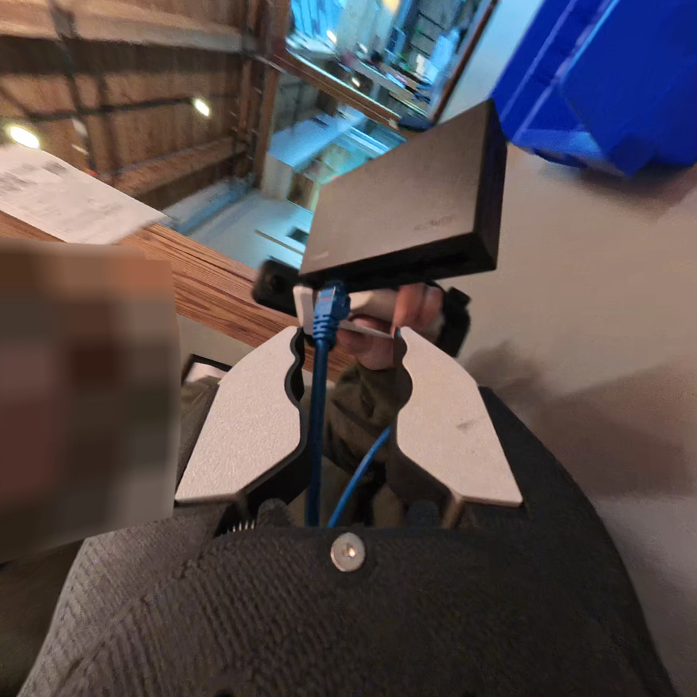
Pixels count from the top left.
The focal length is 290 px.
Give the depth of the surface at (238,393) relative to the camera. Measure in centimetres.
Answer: About 8.9 cm from the camera.
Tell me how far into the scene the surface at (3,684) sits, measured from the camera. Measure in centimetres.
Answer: 22.5 cm or so.
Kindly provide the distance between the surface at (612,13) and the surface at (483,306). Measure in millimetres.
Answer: Just about 238 mm.
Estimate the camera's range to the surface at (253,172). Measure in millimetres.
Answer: The surface at (253,172) sits about 4900 mm away.
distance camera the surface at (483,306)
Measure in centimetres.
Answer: It's 34.8 cm away.
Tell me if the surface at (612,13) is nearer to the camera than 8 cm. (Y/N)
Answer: N
